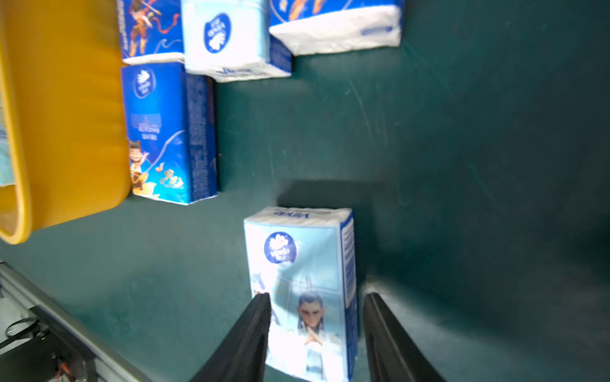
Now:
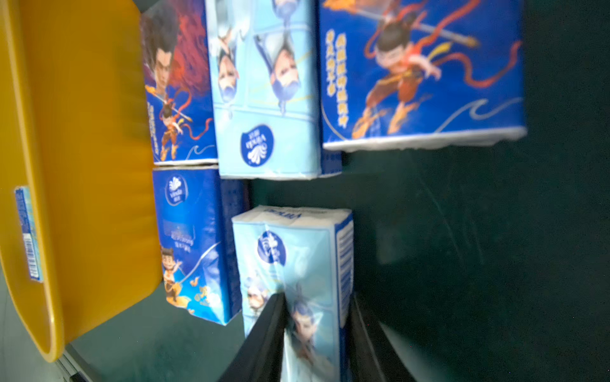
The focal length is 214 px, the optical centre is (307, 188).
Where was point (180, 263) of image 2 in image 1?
[147, 154]
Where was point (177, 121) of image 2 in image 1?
[147, 15]
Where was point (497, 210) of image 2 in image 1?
[398, 102]
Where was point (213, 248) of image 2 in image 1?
[178, 135]
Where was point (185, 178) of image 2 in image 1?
[153, 70]
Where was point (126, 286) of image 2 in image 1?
[94, 186]
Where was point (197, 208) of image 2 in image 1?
[163, 98]
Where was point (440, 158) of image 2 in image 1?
[365, 61]
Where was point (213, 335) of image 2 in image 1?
[177, 239]
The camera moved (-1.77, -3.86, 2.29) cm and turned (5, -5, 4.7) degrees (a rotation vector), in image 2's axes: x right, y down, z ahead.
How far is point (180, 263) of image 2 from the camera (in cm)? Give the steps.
Same point in image 1: (147, 154)
Lens distortion: small
Corrected for the turn = (147, 154) rotated by (-5, 5, -4.7) degrees = (174, 186)
Shift in y = 186 - 263 = -77 px
Pixels from centre = 186 - 188 = -2 px
Depth = (focal length * move down - pixels from centre * move ahead) / shift = (214 * (-3.86) - (-2) * 2.29) / (-77) = (-826.04 - (-4.58)) / (-77) = -821.46 / (-77) = 10.7 cm
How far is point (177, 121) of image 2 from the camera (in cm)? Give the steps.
Same point in image 1: (147, 15)
Lens distortion: small, but non-square pixels can throw off triangulation
Estimated depth ≈ 10.7 cm
